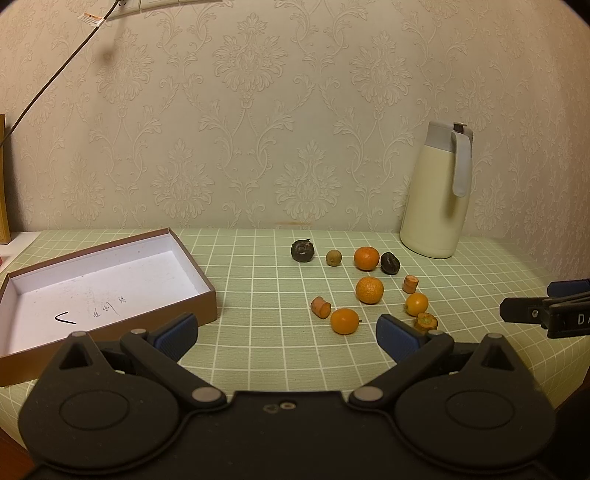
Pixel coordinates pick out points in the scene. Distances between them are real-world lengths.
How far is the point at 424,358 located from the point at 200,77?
0.555m

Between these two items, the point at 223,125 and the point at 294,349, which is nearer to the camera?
the point at 294,349

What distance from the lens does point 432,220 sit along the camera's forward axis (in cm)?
46.8

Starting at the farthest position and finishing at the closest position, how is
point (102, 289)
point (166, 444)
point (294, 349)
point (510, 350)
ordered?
point (102, 289) > point (294, 349) > point (510, 350) > point (166, 444)

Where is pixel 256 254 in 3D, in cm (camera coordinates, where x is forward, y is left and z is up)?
(47.5, 5.6, -0.6)

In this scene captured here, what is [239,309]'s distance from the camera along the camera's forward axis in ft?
1.131

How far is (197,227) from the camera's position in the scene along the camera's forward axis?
0.573 m

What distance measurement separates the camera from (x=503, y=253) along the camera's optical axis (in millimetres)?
546

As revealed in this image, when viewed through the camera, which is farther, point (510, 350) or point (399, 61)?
point (399, 61)

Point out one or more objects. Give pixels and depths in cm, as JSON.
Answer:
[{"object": "open brown box", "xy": [107, 281], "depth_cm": 36.1}, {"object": "green checked tablecloth", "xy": [258, 295], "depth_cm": 37.2}, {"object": "small greenish-brown fruit", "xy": [333, 257], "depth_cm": 44.2}, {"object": "cream thermos jug", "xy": [437, 192], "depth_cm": 44.4}]

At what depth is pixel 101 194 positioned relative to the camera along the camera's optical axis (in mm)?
508

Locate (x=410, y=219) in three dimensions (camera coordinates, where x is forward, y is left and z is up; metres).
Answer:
(0.514, -0.247, 0.063)

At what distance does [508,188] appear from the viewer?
58.8 centimetres

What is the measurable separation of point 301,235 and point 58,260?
46.0 centimetres

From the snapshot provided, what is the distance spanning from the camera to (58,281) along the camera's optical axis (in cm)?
33.6

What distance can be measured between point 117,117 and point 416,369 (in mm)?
625

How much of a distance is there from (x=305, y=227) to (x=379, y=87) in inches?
13.62

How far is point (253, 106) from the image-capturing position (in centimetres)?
47.2
